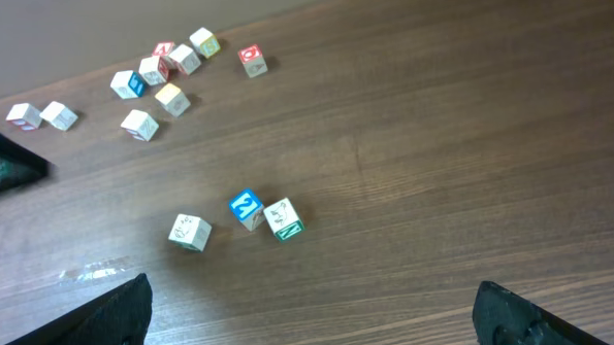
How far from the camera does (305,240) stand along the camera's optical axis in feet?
1.18

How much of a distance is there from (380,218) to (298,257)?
0.10m

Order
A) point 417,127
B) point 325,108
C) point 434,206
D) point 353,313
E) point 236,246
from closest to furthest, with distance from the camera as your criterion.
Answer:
1. point 353,313
2. point 434,206
3. point 236,246
4. point 417,127
5. point 325,108

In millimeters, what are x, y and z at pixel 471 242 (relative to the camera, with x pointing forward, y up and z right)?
(323, -69, 161)

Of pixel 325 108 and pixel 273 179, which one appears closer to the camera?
pixel 273 179

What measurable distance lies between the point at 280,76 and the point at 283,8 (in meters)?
0.16

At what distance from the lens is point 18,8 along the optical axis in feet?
1.64

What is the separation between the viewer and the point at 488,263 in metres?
0.31

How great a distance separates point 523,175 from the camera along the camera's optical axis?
13.63 inches

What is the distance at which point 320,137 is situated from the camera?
0.42m

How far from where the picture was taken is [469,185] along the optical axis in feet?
1.16

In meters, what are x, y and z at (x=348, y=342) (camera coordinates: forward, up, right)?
(0.302, -0.155, 0.038)

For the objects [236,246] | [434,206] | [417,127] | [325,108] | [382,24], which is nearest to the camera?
[434,206]

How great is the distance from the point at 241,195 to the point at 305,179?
77mm

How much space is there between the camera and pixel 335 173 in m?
0.39

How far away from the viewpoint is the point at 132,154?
474 mm

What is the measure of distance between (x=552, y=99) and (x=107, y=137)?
1.964ft

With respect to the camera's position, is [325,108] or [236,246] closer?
[236,246]

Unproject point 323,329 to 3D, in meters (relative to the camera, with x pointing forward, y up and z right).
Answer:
(0.313, -0.148, 0.016)

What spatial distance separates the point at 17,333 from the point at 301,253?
33.1 cm

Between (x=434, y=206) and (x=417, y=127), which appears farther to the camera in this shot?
(x=417, y=127)

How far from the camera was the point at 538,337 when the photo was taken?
0.07m

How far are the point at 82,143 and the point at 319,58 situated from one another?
0.38m
